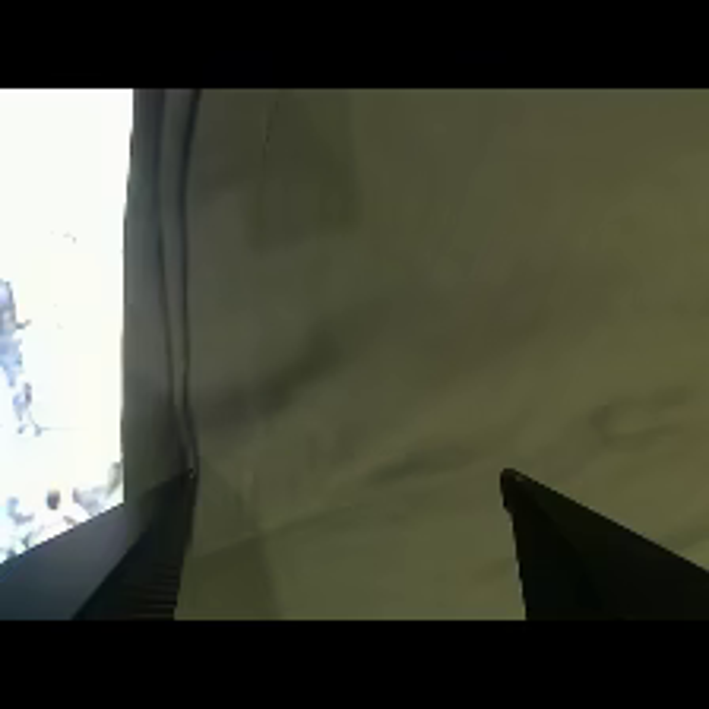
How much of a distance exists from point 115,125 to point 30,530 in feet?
0.43

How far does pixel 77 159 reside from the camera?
223mm

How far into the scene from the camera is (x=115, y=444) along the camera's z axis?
0.25 meters

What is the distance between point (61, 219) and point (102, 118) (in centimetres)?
3.2

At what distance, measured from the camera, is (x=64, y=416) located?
24.1 cm

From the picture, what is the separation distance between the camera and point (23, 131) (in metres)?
0.21

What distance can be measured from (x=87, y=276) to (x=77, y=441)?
53mm

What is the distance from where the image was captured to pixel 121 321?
242 mm

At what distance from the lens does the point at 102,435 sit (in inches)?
9.77

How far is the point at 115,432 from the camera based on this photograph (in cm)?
25.0

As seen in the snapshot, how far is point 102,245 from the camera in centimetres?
23.3

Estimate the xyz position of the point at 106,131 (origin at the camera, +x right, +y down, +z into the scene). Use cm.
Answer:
(-6.6, -6.9, 22.4)

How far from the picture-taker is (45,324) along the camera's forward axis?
231 mm

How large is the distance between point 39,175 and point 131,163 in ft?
0.09

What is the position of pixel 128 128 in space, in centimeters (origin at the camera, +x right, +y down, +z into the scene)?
(-6.0, -7.1, 22.6)

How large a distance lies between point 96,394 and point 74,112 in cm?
8.6

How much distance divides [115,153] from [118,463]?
3.92 inches

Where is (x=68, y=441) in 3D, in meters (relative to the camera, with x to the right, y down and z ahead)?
(-0.084, 0.024, 0.243)
